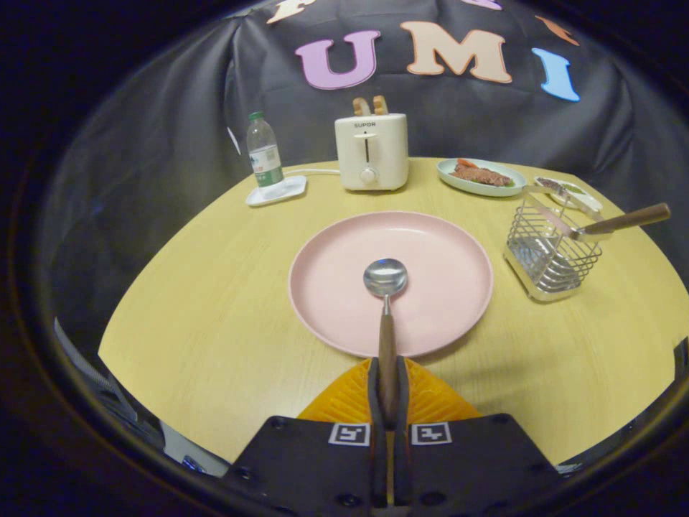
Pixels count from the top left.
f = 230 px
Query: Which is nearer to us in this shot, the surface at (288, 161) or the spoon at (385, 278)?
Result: spoon at (385, 278)
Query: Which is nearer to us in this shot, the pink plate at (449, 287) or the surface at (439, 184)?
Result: pink plate at (449, 287)
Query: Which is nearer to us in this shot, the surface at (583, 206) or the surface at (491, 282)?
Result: surface at (491, 282)
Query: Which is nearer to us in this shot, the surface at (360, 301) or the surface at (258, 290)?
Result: surface at (360, 301)
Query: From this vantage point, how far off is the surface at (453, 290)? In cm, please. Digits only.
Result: 21.4
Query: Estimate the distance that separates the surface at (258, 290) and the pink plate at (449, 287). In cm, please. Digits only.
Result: 21.8
